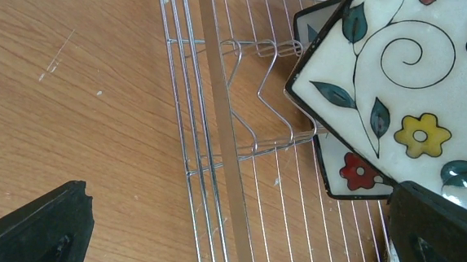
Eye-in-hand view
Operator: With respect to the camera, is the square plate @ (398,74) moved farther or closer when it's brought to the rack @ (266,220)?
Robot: farther
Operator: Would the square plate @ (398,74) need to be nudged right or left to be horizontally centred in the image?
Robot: left
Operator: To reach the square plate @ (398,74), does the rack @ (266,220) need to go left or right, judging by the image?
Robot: right
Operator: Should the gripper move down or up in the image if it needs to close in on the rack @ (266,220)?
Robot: down
